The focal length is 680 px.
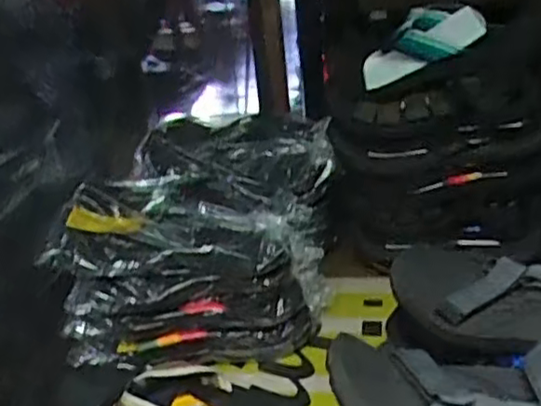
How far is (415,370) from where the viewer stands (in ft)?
1.82

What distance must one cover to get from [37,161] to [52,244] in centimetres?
29.5

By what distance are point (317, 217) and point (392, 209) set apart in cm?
12.5

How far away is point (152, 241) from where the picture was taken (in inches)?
30.57

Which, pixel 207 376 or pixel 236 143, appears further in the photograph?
pixel 236 143

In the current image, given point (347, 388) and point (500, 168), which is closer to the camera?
point (347, 388)

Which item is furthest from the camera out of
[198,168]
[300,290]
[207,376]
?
[198,168]

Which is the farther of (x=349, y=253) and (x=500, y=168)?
(x=349, y=253)

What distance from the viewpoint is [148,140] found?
1.00 metres

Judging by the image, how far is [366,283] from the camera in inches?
38.45

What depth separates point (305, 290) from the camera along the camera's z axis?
0.88 metres

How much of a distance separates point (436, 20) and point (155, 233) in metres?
0.44

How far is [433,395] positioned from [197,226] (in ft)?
1.35

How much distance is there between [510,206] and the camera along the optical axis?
36.21 inches

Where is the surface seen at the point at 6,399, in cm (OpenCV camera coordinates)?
(-37.6, 28.0, 95.8)

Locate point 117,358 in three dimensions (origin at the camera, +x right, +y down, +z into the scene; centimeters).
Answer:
(-18.5, 18.9, 81.6)

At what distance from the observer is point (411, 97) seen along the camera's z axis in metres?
0.83

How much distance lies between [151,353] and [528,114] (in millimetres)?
561

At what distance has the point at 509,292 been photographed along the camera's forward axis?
0.64 meters

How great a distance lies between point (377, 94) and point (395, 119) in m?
0.04

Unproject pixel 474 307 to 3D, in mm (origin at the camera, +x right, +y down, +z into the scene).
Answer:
(187, 96, 626)

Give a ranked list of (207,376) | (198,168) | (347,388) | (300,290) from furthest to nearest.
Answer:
(198,168) > (300,290) > (207,376) > (347,388)

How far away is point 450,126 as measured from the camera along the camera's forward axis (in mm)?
838
